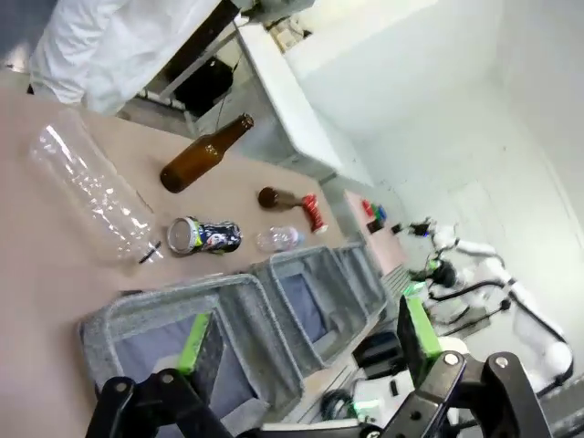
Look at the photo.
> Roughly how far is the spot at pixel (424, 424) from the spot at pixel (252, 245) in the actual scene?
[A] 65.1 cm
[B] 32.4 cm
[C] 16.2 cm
A
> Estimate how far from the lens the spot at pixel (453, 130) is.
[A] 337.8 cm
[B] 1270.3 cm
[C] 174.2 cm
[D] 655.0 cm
A
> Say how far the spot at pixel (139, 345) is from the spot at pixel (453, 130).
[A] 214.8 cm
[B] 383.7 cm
B
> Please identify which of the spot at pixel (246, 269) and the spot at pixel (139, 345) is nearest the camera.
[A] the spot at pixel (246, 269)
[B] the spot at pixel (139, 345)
B
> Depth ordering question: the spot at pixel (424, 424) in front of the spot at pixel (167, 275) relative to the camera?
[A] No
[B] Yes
B
